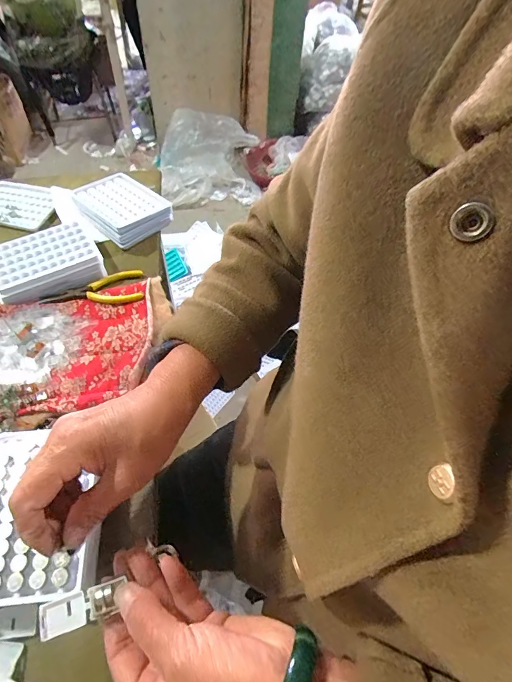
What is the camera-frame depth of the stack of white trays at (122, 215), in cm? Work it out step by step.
Edge pixels: (72, 191), (172, 219)
Actual size across the view ≈ 15.2 cm
Apparent size = sqrt((172 - 72)^2 + (219 - 191)^2) = 104 px
Focal length ≈ 370 px
Depth = focal length * actual size / apparent size = 370 * 15.2 / 104 = 54.1 cm
